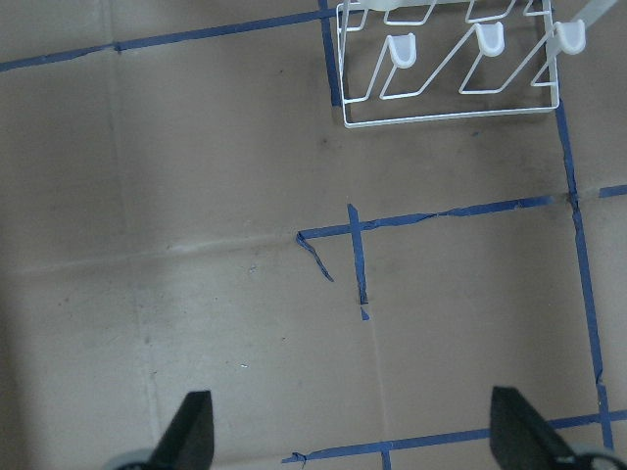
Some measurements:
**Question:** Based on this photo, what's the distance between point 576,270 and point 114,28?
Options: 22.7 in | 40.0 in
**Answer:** 22.7 in

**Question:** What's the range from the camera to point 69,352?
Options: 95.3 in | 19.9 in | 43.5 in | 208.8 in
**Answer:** 19.9 in

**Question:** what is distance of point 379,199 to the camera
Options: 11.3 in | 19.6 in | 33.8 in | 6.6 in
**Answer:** 19.6 in

